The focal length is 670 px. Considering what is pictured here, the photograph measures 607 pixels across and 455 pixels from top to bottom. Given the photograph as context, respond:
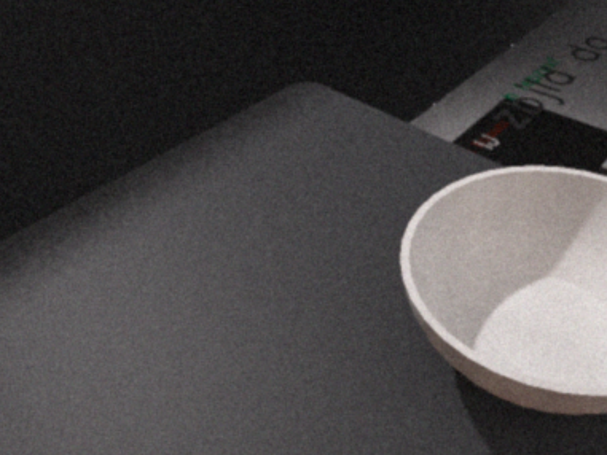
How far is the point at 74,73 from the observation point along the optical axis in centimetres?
60.4

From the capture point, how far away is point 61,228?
1.076 feet

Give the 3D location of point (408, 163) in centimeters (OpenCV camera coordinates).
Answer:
(5.5, -3.4, 34.9)

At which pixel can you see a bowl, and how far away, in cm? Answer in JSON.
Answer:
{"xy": [566, 288], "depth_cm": 26.9}

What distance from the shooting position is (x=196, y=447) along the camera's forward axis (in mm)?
233

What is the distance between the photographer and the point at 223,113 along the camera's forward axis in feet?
2.494

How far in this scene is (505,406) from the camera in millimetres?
234

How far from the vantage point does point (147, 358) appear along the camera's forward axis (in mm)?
264

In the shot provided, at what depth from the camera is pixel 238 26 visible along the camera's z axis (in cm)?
72.4

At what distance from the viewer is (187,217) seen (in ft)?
1.076

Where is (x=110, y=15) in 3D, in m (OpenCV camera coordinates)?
(-0.166, -0.184, 0.608)
